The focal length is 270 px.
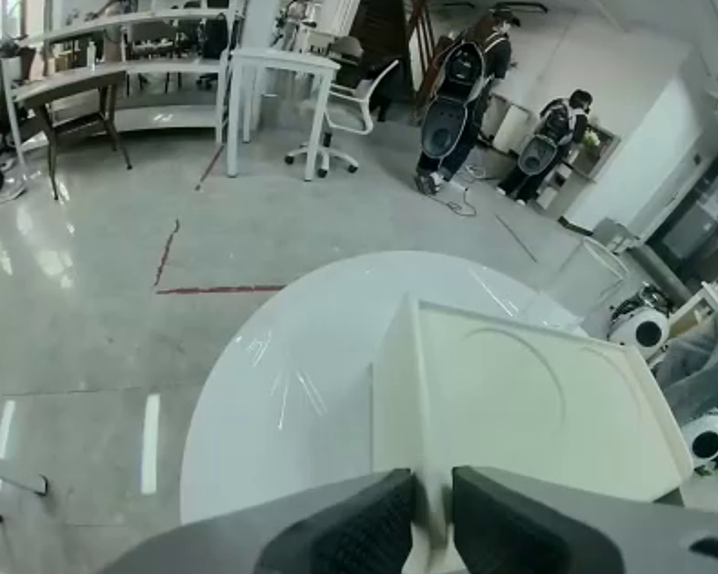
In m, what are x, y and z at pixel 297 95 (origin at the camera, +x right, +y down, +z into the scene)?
(-0.660, -1.860, 2.538)

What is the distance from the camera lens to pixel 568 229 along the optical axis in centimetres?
292.5

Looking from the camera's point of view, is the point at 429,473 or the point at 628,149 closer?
the point at 429,473

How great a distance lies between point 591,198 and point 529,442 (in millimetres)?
3972

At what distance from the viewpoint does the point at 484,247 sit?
1.89m

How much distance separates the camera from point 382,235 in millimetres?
1666

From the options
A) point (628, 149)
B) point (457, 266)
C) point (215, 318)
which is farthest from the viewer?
point (628, 149)

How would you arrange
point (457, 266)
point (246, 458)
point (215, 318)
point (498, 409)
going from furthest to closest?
point (215, 318), point (457, 266), point (246, 458), point (498, 409)

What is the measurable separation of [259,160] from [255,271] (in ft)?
3.98

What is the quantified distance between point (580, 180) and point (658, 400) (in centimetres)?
372.3

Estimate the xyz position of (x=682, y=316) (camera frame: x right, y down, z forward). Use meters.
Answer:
(2.244, 0.103, 1.113)

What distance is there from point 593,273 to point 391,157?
282.8cm

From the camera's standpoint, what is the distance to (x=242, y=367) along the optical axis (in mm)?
197

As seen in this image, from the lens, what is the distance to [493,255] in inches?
73.12

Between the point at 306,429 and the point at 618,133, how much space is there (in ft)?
13.37

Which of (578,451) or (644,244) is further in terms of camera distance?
(644,244)

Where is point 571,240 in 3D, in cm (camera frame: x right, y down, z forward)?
(246.6, -65.4, 267.6)

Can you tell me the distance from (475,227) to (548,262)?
73.9 cm

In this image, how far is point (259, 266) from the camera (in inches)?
50.30

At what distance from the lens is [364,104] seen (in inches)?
68.85

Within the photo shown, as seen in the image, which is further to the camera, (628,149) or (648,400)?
(628,149)

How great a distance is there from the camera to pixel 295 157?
2.20 m

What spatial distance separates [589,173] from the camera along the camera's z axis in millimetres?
2544
